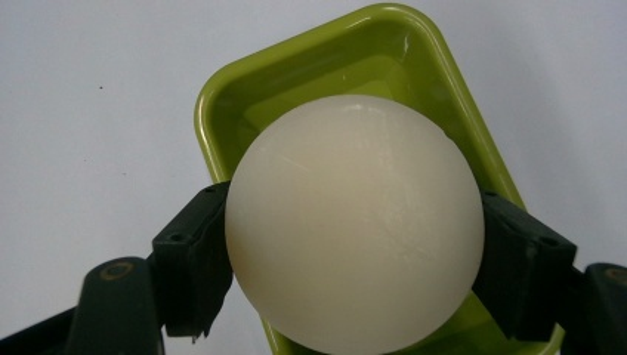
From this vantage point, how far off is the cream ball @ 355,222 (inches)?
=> 2.6
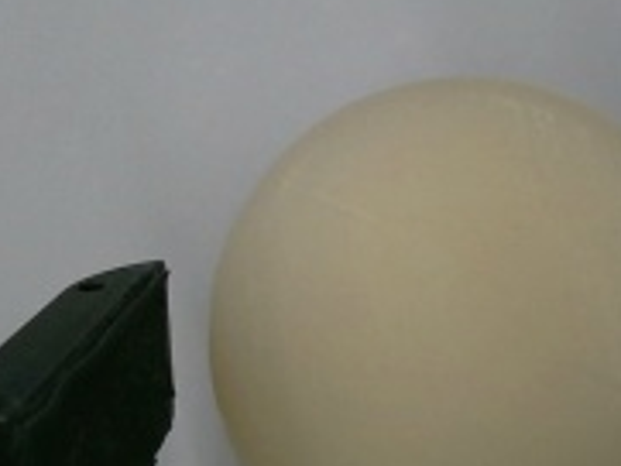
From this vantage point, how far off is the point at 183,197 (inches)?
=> 5.2
